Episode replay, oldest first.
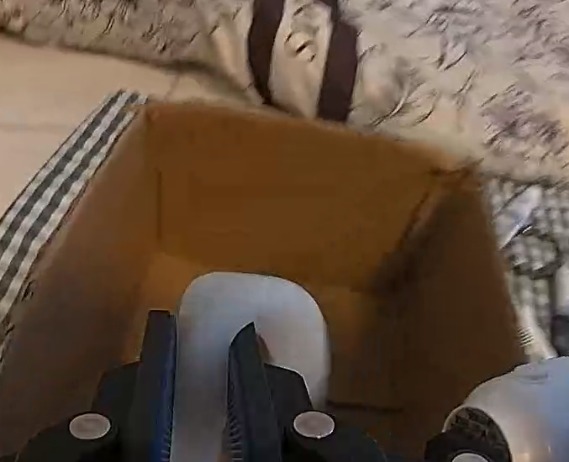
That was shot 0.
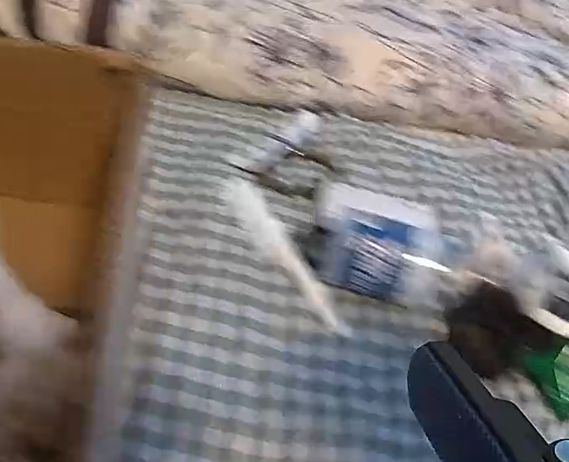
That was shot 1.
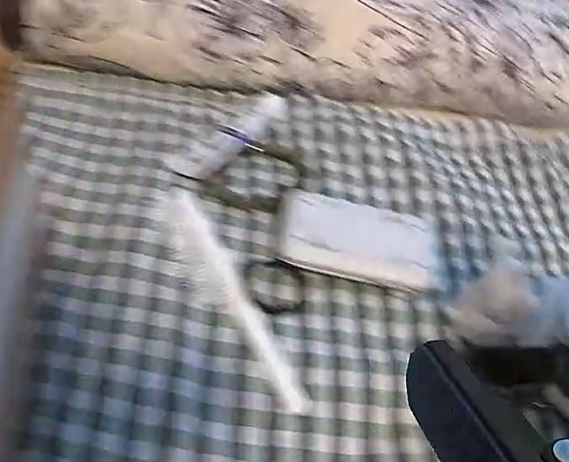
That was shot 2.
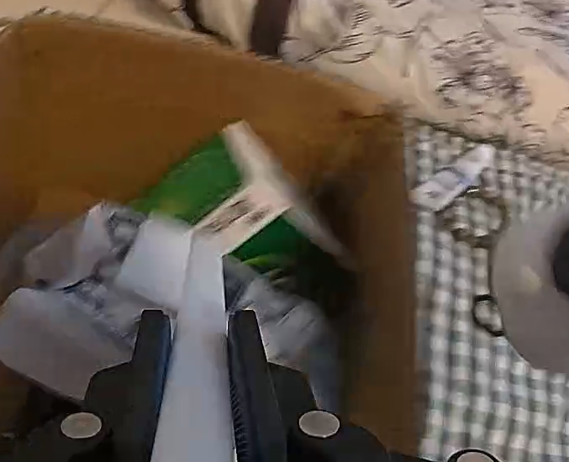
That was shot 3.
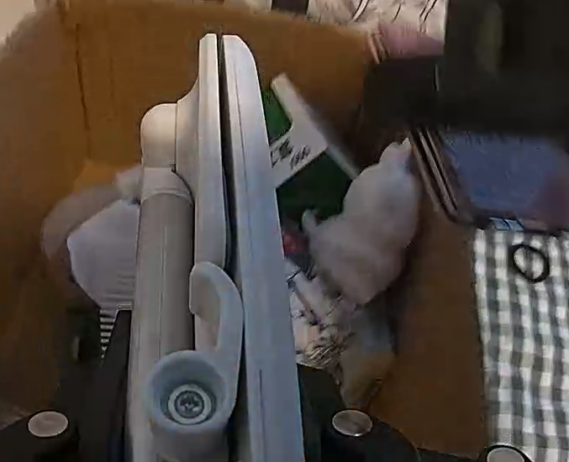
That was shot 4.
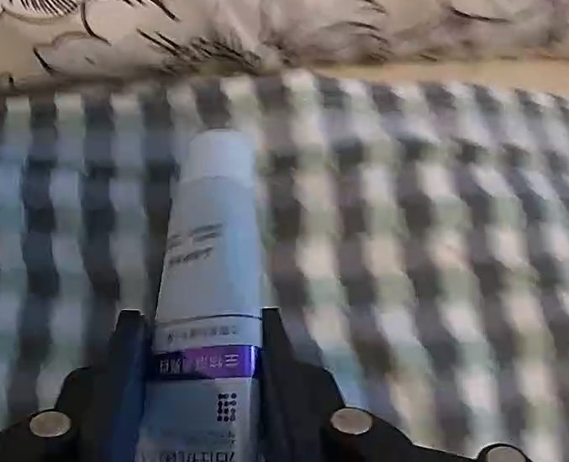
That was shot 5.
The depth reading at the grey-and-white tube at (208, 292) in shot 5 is 10.7 cm.
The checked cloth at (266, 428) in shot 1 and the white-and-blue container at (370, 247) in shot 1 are 14.6 cm apart.
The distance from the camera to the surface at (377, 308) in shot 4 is 25.3 cm.
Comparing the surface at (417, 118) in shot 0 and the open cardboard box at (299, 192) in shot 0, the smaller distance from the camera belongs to the open cardboard box at (299, 192) in shot 0.
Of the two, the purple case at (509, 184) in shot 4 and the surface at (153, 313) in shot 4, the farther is the purple case at (509, 184) in shot 4.
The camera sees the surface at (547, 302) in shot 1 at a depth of 36.3 cm.
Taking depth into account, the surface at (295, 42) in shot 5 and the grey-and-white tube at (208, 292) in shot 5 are 8.0 cm apart.
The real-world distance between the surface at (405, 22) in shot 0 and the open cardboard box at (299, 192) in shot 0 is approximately 37.6 cm.
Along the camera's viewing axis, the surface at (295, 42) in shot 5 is 14.5 cm out.
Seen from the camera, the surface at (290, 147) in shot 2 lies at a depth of 41.0 cm.
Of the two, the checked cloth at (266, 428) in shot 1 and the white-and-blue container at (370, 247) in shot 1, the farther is the white-and-blue container.
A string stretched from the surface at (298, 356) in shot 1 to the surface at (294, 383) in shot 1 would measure 2.1 cm.
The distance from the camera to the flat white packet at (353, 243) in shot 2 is 33.7 cm.
